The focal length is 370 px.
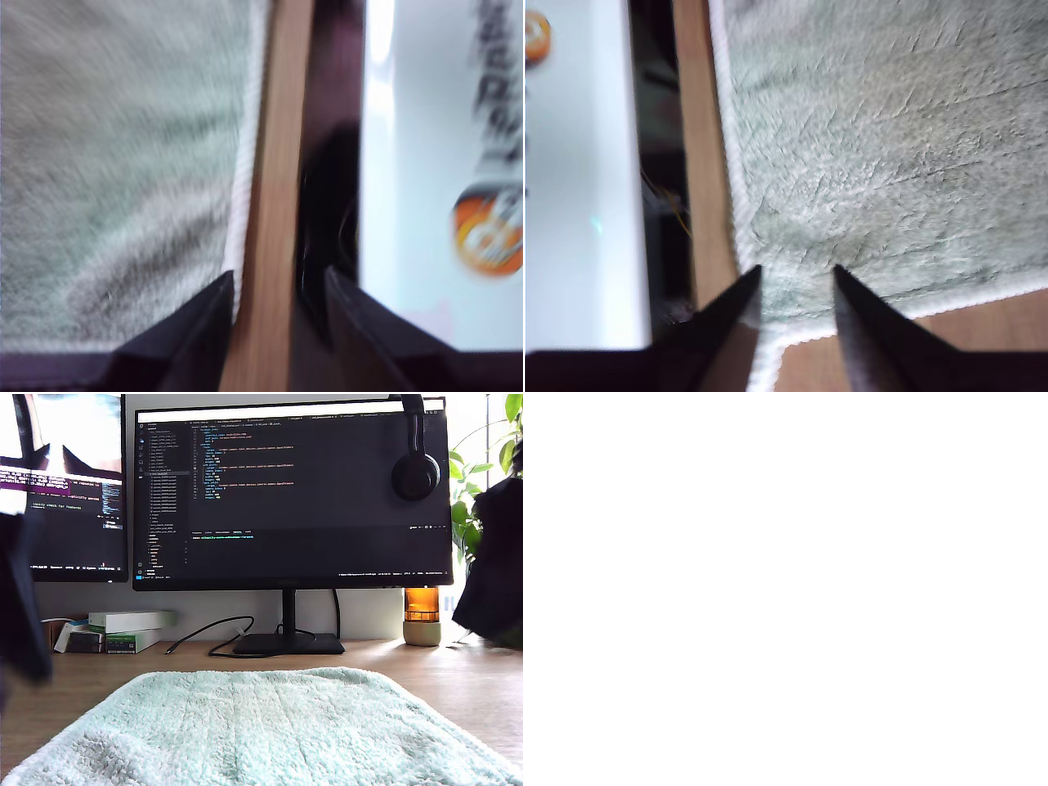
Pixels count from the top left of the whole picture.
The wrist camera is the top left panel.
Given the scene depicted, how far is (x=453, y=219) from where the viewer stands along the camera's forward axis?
0.662 feet

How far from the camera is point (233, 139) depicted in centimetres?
22.0

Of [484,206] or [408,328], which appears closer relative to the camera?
[408,328]

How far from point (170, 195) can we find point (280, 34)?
125 mm

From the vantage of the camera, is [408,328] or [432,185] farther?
[432,185]

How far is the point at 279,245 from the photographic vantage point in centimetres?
20.4

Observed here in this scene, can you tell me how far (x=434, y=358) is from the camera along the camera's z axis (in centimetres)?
6.0

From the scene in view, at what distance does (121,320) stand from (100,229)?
0.05 m

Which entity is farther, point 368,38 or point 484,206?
point 368,38

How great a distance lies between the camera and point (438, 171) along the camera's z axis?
0.687 ft

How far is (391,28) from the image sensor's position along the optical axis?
0.24 metres

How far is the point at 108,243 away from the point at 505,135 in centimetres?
23.2

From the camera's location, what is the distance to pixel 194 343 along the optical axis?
3.44 inches

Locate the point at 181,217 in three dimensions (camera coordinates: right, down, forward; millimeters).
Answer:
(-48, 10, 208)

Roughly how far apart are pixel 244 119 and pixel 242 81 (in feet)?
0.09

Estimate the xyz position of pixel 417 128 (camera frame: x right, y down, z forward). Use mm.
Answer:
(88, -42, 217)

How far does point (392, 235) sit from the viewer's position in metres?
0.20

